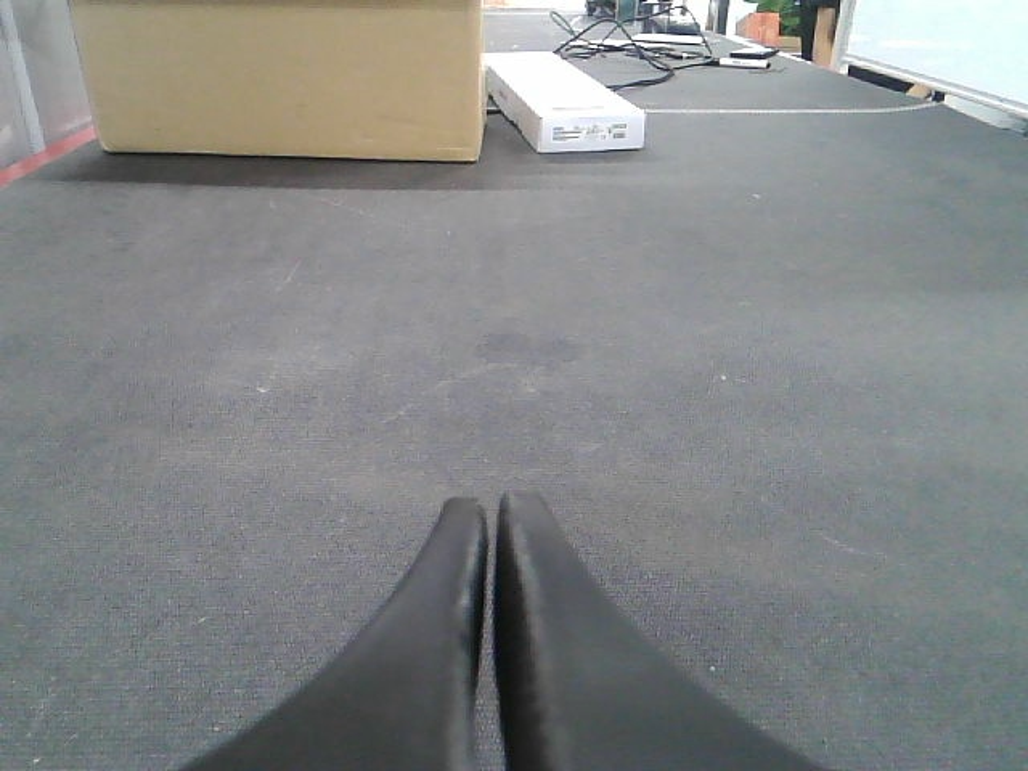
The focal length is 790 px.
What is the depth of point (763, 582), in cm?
33.6
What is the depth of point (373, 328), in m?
0.550
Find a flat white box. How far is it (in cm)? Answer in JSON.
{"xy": [562, 105], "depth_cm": 104.8}
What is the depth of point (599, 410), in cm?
45.5
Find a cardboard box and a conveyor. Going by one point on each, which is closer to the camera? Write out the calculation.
Cardboard box: at (280, 73), depth ≈ 90.9 cm
Conveyor: at (644, 320), depth ≈ 56.6 cm
Compare the depths: 56.6 < 90.9
Answer: conveyor
